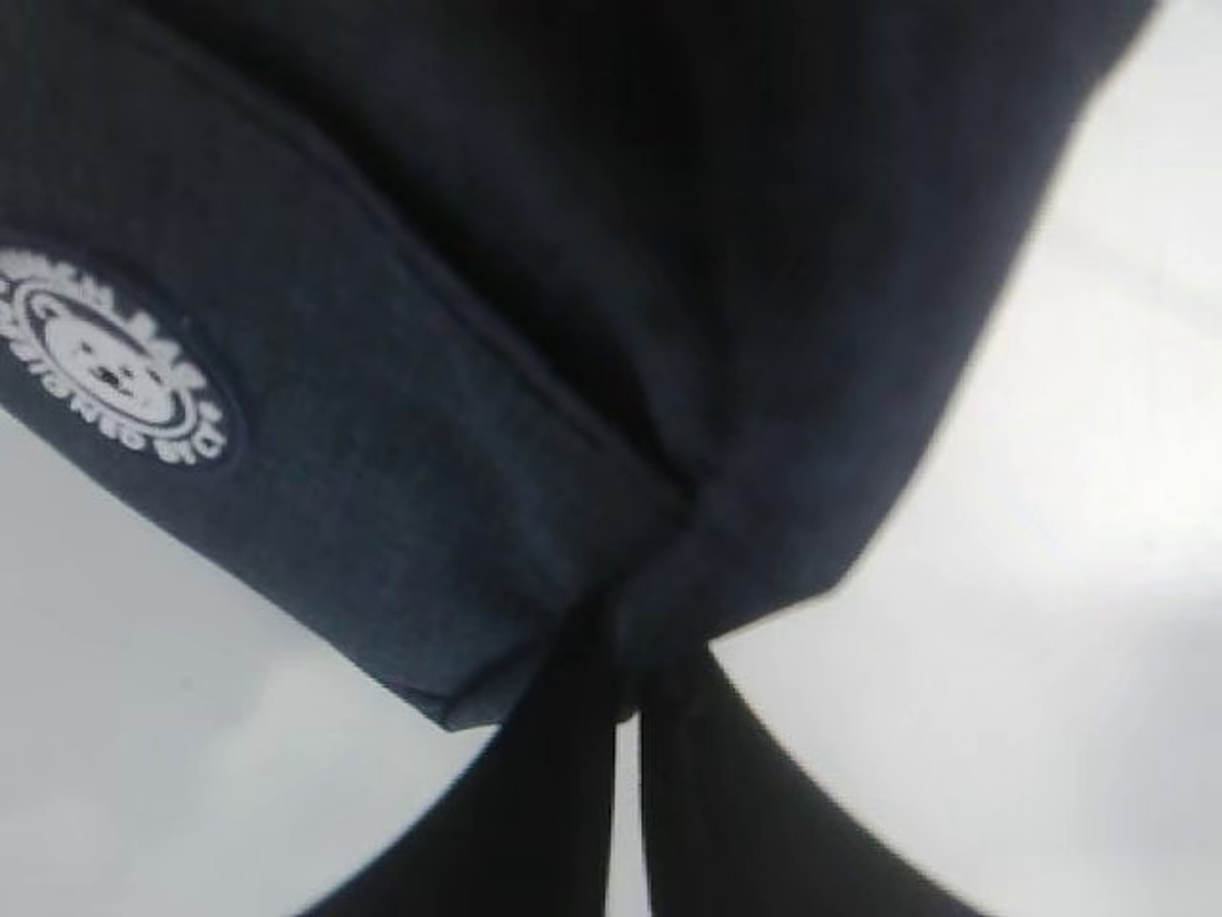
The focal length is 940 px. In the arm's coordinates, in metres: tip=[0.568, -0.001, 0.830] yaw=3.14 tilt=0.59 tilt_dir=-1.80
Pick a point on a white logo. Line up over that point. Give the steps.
White logo: at (100, 354)
Going straight down, the gripper lands at: (569, 672)
Offset right in the image ≈ -0.066 m
Offset up in the image ≈ 0.042 m
Image right, in the arm's axes = (cos(yaw), sin(yaw)) = (cos(3.14), sin(3.14)) = (-1.000, 0.002)
Image up, in the arm's axes = (-sin(yaw), cos(yaw)) = (-0.002, -1.000)
Move = offset right * image right + offset up * image up = -0.066 * (-1.000, 0.002) + 0.042 * (-0.002, -1.000) = (0.066, -0.042) m
Goal = tip + move = (0.568, -0.001) + (0.066, -0.042) = (0.634, -0.043) m
Distance to move = sqrt(0.066^2 + (-0.042)^2) = 0.078 m
Lined up already (within 0.02 m)? 0.078 >= 0.02, so no
